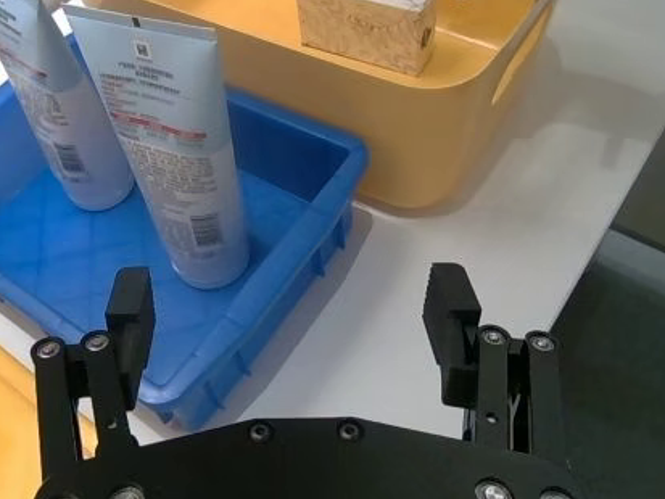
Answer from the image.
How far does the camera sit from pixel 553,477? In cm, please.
It's roughly 11.9 centimeters from the lens.

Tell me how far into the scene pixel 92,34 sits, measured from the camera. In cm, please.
Depth: 25.8 centimeters.

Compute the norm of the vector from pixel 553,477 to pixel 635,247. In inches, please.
Roughly 46.1 inches.

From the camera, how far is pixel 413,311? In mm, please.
It's about 365 millimeters away.

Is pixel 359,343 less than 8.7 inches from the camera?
no

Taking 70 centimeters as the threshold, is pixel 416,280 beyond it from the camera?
no

